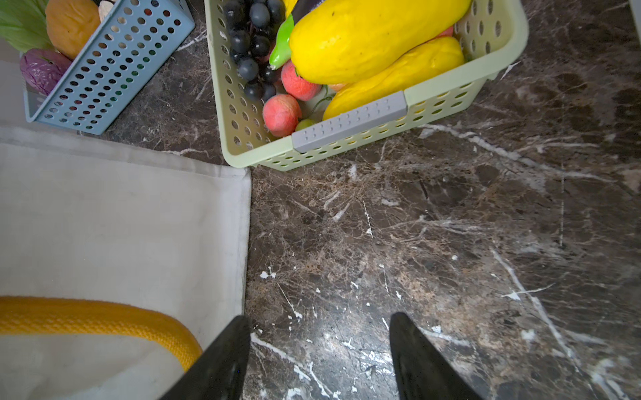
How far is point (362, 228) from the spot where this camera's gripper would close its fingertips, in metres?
0.136

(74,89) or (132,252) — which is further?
(74,89)

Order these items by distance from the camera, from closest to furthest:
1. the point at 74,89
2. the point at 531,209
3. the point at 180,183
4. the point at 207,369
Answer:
the point at 207,369
the point at 531,209
the point at 180,183
the point at 74,89

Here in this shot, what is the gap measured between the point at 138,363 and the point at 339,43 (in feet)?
0.847

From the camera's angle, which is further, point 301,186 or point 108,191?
point 301,186

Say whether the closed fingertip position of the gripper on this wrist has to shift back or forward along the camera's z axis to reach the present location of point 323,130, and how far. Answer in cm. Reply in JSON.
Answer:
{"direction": "forward", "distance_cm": 6.0}

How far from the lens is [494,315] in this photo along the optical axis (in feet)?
0.580

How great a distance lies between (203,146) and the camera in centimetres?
31.4

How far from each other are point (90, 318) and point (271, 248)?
0.150m

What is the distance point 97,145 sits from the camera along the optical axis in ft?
0.549

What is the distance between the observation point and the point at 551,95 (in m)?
0.176

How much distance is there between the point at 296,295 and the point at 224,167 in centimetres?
16.1

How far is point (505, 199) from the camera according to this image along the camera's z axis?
0.181m

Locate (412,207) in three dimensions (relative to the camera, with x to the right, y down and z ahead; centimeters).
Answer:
(8.5, 0.9, 20.6)

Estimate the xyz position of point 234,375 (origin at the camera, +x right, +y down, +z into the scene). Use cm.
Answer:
(-3.1, 6.0, 8.0)

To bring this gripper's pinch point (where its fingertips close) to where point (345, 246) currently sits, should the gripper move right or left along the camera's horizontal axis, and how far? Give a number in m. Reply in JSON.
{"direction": "right", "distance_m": 0.027}

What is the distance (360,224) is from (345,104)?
0.346 feet

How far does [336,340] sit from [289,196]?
146mm

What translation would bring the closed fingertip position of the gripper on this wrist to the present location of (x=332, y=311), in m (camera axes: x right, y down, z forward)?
(0.013, 0.057, 0.131)

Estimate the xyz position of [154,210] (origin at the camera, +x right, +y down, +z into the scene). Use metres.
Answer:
(-0.147, 0.011, 0.198)

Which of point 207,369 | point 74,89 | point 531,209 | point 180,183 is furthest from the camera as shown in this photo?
point 74,89

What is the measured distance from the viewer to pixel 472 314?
182 millimetres

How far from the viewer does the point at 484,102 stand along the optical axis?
0.193m

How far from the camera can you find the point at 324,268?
232 millimetres

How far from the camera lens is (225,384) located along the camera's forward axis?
0.074 m

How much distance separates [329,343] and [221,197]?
0.614 ft

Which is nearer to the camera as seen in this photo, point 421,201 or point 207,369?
point 207,369
